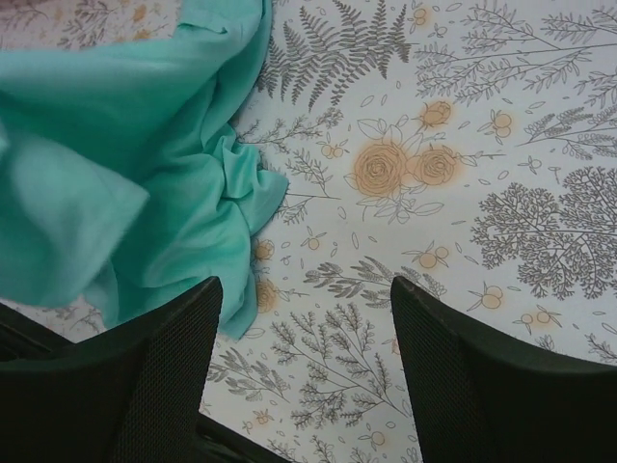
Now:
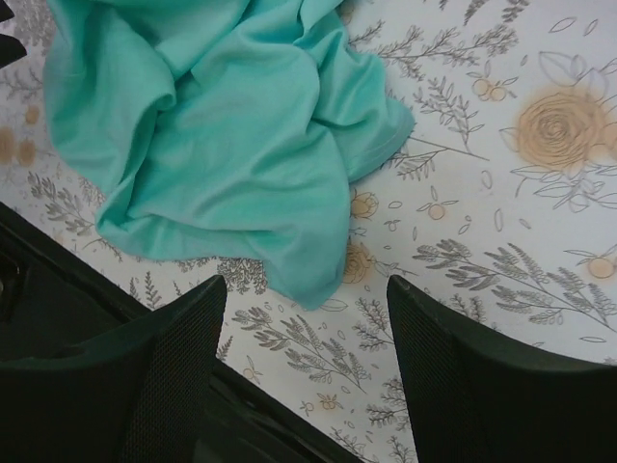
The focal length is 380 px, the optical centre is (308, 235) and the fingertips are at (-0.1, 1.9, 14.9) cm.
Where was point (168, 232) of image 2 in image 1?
[131, 298]
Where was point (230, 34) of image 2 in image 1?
[163, 156]
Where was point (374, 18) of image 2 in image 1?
[253, 118]
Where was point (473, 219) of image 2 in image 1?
[338, 243]
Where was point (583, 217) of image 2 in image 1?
[408, 226]
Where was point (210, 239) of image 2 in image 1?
[159, 294]
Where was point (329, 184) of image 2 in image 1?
[231, 238]
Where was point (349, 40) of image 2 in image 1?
[239, 137]
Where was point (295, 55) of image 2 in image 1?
[205, 159]
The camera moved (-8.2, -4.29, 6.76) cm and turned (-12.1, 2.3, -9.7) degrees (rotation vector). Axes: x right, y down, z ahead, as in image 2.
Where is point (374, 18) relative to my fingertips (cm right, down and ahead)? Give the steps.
Match in image 1: (253, 118)
Lens distortion: small
With the camera's turn undone = (253, 118) rotated by (12.1, -2.3, 9.7) degrees = (261, 12)
Shift in x = 261 - 374 = -113 px
Pixels from centre = 261 - 308 = -47 px
Depth = (focal length * move right - pixels from centre * move ahead) / shift = (380 * (-8.2) - (-47) * 6.76) / (-113) = (-3116 - (-317.72)) / (-113) = -2798.28 / (-113) = 24.8 cm
Right of the camera = (x - centre x) * depth / focal length = (374 - 308) * 24.8 / 380 = 4.3 cm
Down from the camera = (y - centre y) * depth / focal length = (18 - 235) * 24.8 / 380 = -14.2 cm
Offset = (right, down, depth) - fingertips = (4.3, -14.2, 24.8) - (-0.1, 1.9, 14.9) = (4.4, -16.1, 9.9) cm
Would closing now pinch that exact spot? no
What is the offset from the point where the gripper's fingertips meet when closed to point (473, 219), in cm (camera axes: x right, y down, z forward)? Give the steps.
Match in image 1: (338, 243)
Lens distortion: small
With the camera's turn undone = (338, 243) rotated by (12.1, -2.3, 9.7) degrees = (328, 166)
Shift in x = 328 - 473 = -145 px
Pixels from centre = 328 - 308 = 20 px
Depth = (focal length * move right - pixels from centre * move ahead) / shift = (380 * (-8.2) - 20 * 6.76) / (-145) = (-3116 - 135.2) / (-145) = -3251.2 / (-145) = 22.4 cm
Right of the camera = (x - centre x) * depth / focal length = (473 - 308) * 22.4 / 380 = 9.7 cm
Down from the camera = (y - centre y) * depth / focal length = (219 - 235) * 22.4 / 380 = -0.9 cm
Offset = (right, down, depth) - fingertips = (9.7, -0.9, 22.4) - (-0.1, 1.9, 14.9) = (9.8, -2.8, 7.5) cm
Would closing now pinch that exact spot? no
